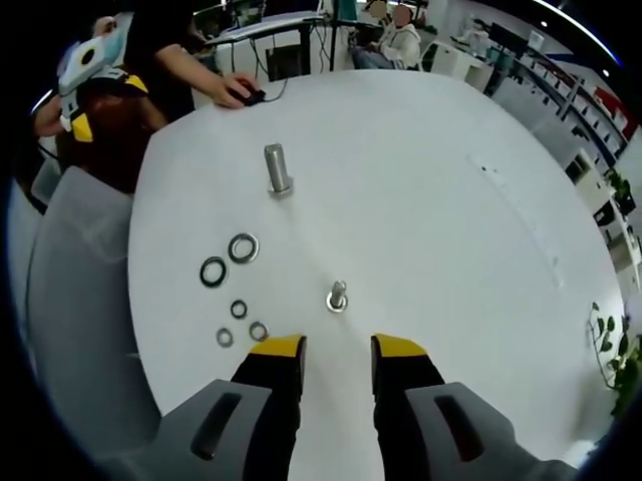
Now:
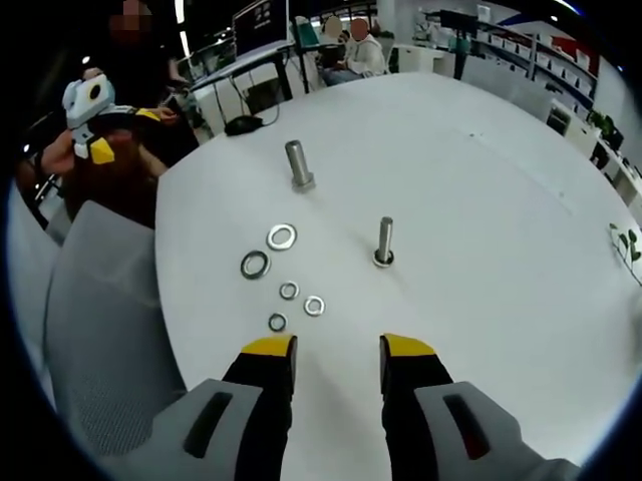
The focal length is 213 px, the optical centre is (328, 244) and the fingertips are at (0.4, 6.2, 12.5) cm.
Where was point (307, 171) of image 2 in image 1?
[286, 176]
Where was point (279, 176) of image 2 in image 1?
[258, 174]
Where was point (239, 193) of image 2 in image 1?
[215, 183]
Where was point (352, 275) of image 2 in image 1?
[303, 309]
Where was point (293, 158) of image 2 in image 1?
[271, 163]
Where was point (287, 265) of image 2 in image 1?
[244, 279]
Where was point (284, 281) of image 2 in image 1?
[237, 297]
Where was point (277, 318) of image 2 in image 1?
[225, 333]
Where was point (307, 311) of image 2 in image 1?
[252, 335]
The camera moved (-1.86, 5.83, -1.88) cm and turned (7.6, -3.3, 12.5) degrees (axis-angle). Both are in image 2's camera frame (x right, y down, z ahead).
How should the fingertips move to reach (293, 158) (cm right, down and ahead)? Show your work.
Same point in image 1: (271, 163)
Lens distortion: small
With the camera's turn undone = (271, 163) rotated by (-7.6, 3.3, -12.5) degrees = (273, 207)
Parallax in y = 207 − 158 = 49 px
Pixels from centre = 207 − 244 = -37 px
Depth = (focal length × move down − pixels from centre × move ahead) ÷ parallax = (213 × 5.83 − (-37) × (-1.88)) ÷ 49 = (1241.79 − 69.56) ÷ 49 = 1172.23 ÷ 49 = 23.9 cm
Right of the camera ≈ -4.2 cm
Down from the camera ≈ -10.2 cm
Offset = (right, down, depth) − fingertips = (-4.2, -10.2, 23.9) − (0.4, 6.2, 12.5) = (-4.6, -16.4, 11.4) cm
Between the fingers? no
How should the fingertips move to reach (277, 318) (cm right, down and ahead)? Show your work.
Same point in image 1: (225, 333)
Lens distortion: too large to triangulate
Depth ≈ 18.3 cm
Right of the camera ≈ -4.7 cm
Down from the camera ≈ 6.8 cm
Offset = (right, down, depth) − fingertips = (-4.7, 6.8, 18.3) − (0.4, 6.2, 12.5) = (-5.1, 0.6, 5.8) cm
Between the fingers? no
